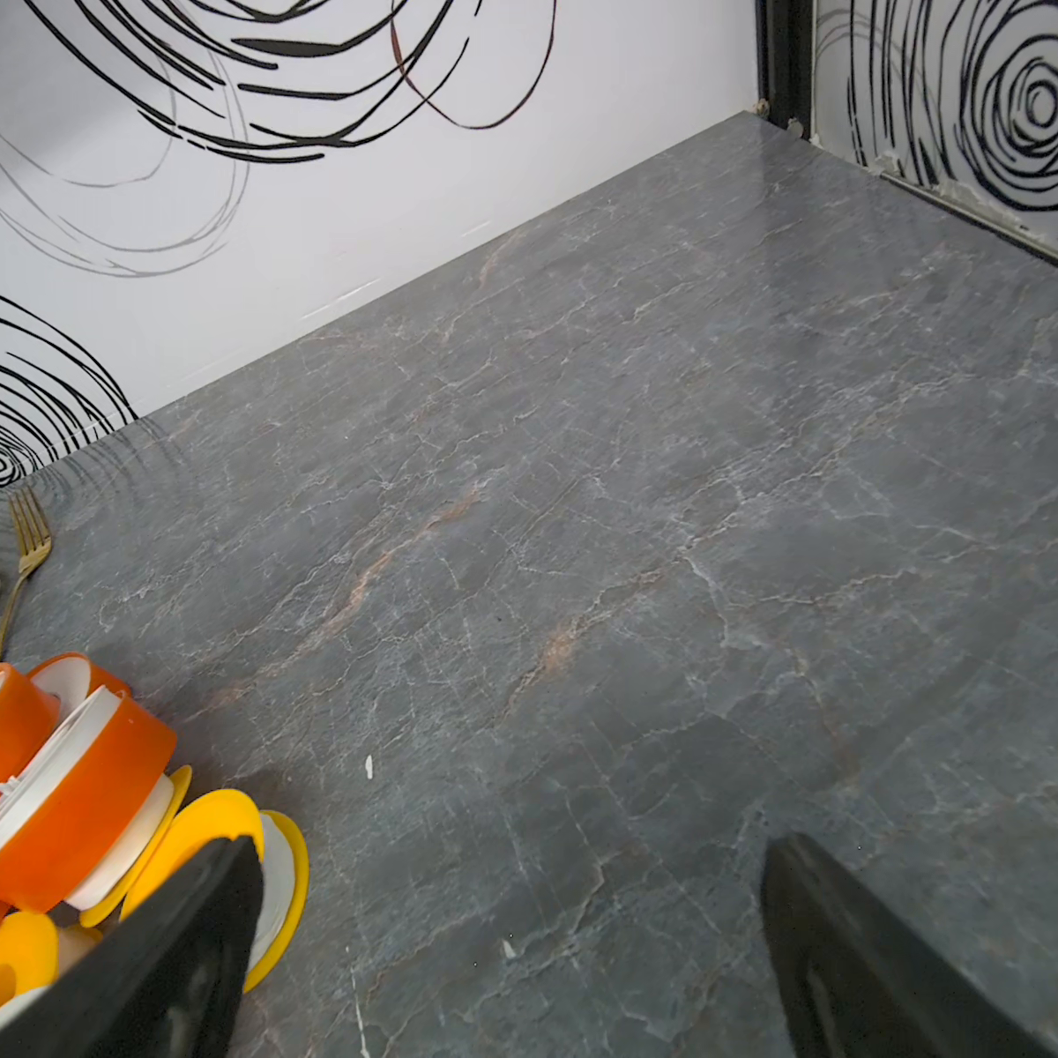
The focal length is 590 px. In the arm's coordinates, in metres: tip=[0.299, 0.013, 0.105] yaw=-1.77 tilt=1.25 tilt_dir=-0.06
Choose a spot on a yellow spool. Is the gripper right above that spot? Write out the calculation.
Yellow spool: at (29, 953)
Going straight down, the gripper lands at: (648, 974)
Offset right in the image ~ -0.211 m
Offset up in the image ~ 0.011 m
Image right, in the arm's axes = (cos(yaw), sin(yaw)) = (cos(-1.77), sin(-1.77)) = (-0.198, -0.980)
Image up, in the arm's axes = (-sin(yaw), cos(yaw)) = (0.980, -0.198)
Move = offset right * image right + offset up * image up = -0.211 * (-0.198, -0.980) + 0.011 * (0.980, -0.198) = (0.053, 0.205) m
New position = tip + move = (0.299, 0.013) + (0.053, 0.205) = (0.352, 0.218) m
Length of the move = sqrt(0.053**2 + 0.205**2) = 0.212 m
Lined up (within 0.02 m)? 0.212 >= 0.02, so no
